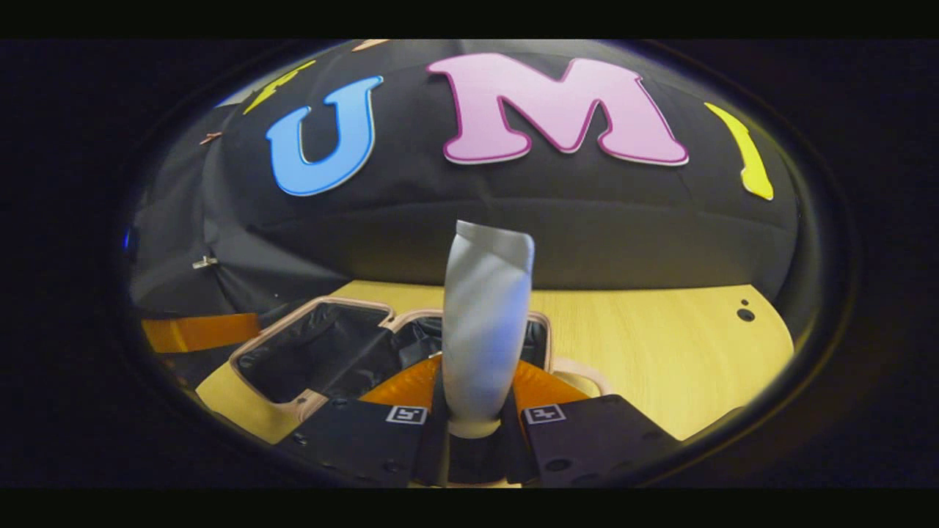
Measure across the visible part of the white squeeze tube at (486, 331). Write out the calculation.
True span ≈ 3.0 cm
Edges: (442, 326), (524, 337)
Span in pixels = √((524 − 442)² + (337 − 326)²) = 83 px
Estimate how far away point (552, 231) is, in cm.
33.0
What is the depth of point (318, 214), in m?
0.38
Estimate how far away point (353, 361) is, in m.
0.22
